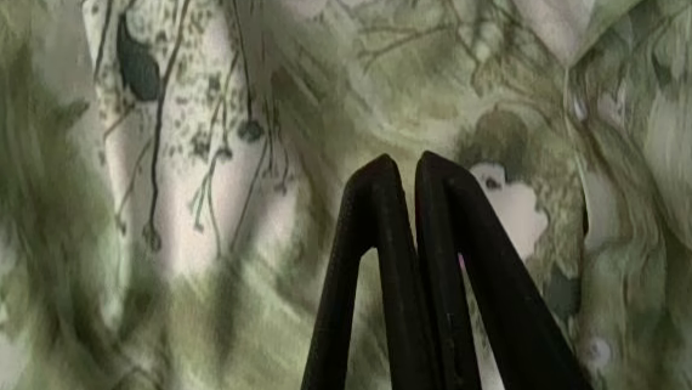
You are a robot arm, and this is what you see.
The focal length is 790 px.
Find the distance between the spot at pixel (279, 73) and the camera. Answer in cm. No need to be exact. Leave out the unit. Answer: 26
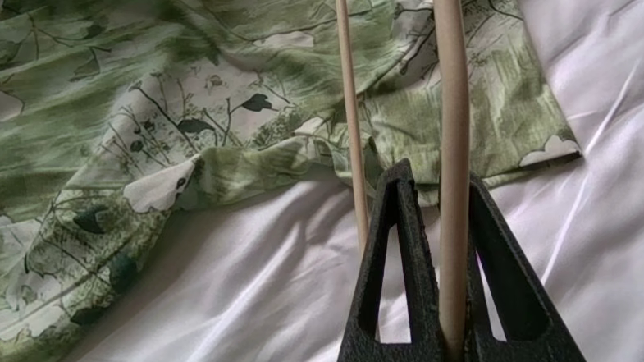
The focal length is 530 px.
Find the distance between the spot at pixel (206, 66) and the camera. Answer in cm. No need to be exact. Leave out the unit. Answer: 40
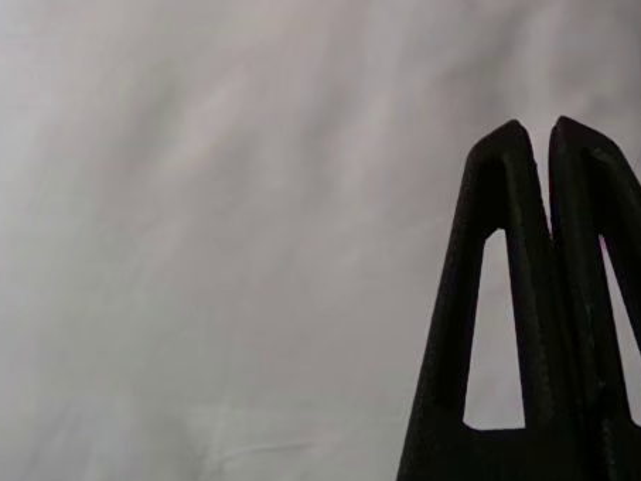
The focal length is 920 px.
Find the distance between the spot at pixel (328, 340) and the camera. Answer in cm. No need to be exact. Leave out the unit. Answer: 32
